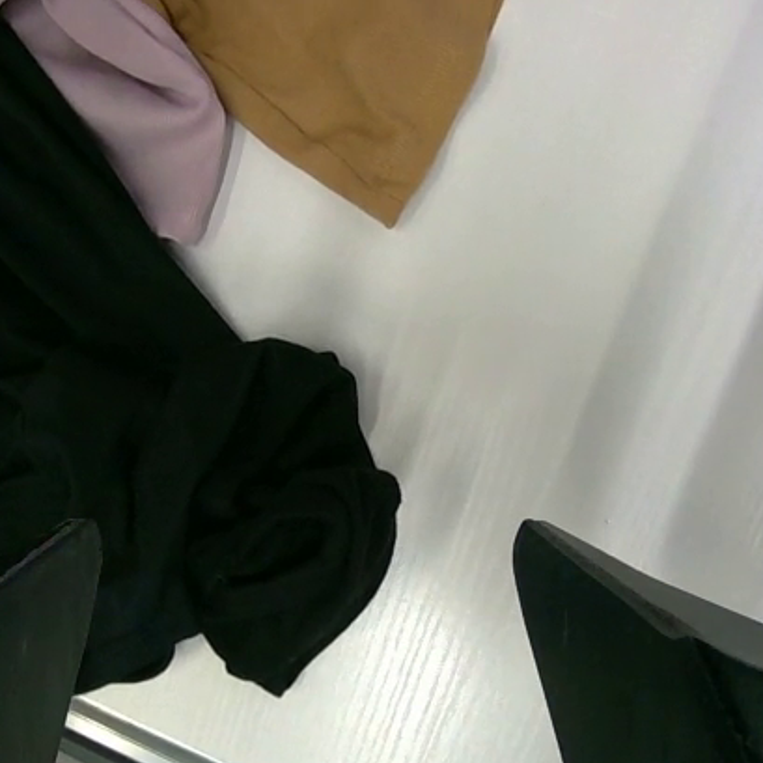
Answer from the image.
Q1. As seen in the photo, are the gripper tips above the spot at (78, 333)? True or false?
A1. False.

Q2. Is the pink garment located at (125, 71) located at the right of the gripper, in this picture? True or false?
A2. False.

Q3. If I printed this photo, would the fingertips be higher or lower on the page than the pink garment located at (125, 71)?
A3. Lower.

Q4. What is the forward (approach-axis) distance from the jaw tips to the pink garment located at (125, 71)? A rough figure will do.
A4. 25 cm.

